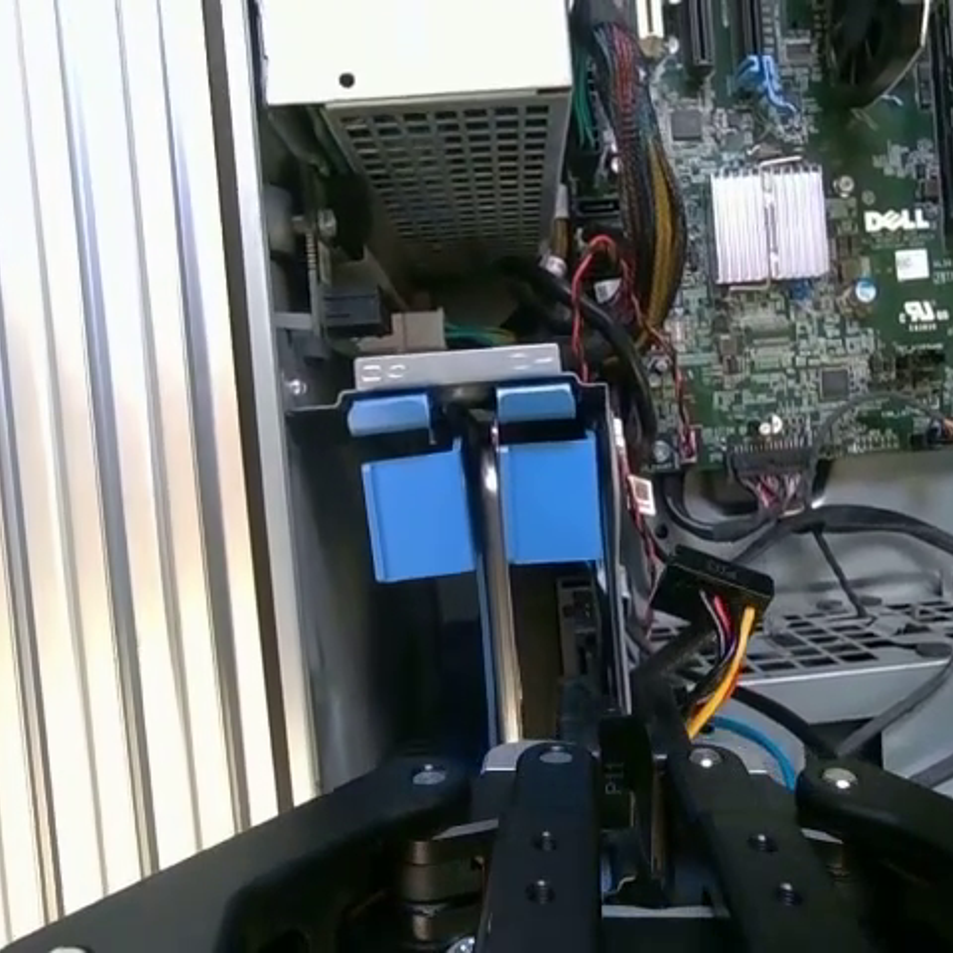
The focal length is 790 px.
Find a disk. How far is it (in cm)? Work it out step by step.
Pixel: (552, 501)
Endpoints: (547, 444), (555, 563)
Apparent size = √((555 - 547)² + (563 - 444)²) = 119 px
Physical size ≈ 2.6 cm
Distance from the camera = focal length × physical size / apparent size = 790 × 2.6 / 119 = 17.3 cm
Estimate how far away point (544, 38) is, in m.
0.160
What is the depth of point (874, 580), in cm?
32.8
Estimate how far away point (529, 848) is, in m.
0.090
